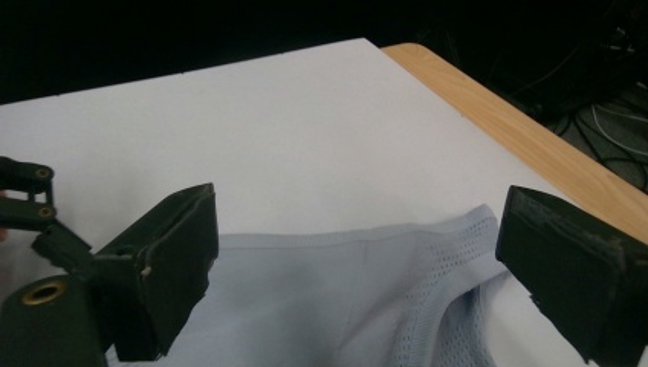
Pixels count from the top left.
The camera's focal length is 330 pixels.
> depth from camera for pixel 278,274
A: 9 cm
B: 14 cm
C: 35 cm
D: 22 cm
D
> Give the depth of the white board at 266,130 relative to the camera.
A: 73 cm
B: 110 cm
C: 32 cm
D: 48 cm
C
> depth from camera for the pale blue garment at 321,298
A: 10 cm
B: 5 cm
C: 41 cm
D: 21 cm
D
